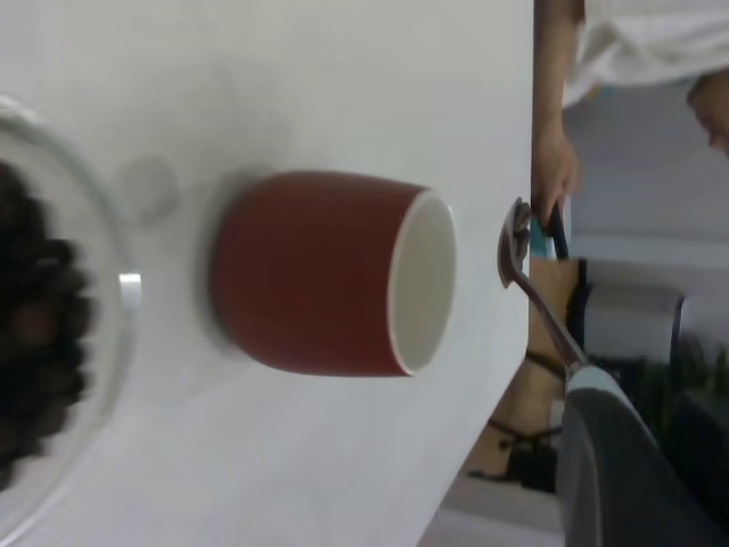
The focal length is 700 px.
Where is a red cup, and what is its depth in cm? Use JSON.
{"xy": [320, 275], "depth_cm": 27.2}
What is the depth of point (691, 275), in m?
5.463
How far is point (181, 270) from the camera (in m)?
0.290
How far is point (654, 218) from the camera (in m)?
1.581
